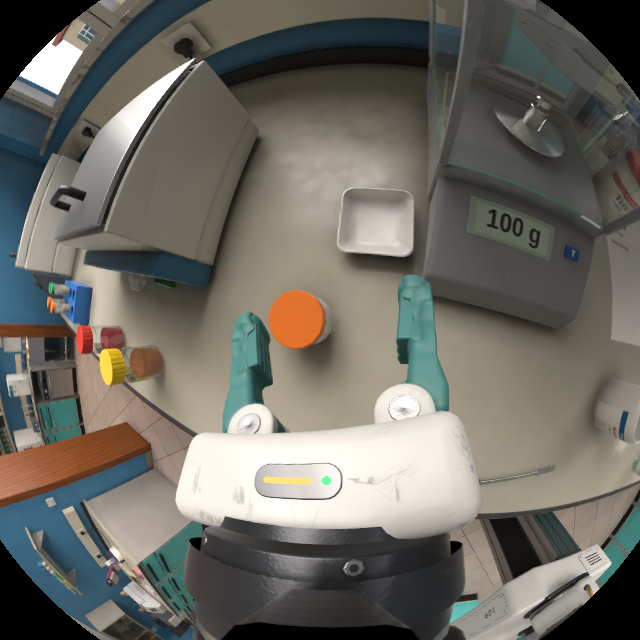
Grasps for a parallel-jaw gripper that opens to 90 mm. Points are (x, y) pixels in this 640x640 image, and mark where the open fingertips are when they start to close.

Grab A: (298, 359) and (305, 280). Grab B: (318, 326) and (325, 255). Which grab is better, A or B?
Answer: A

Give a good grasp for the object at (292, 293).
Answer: [[303, 355], [308, 284]]

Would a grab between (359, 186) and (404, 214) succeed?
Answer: No

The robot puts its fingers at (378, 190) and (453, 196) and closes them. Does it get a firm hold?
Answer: No

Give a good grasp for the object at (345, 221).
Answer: [[338, 223], [417, 228]]

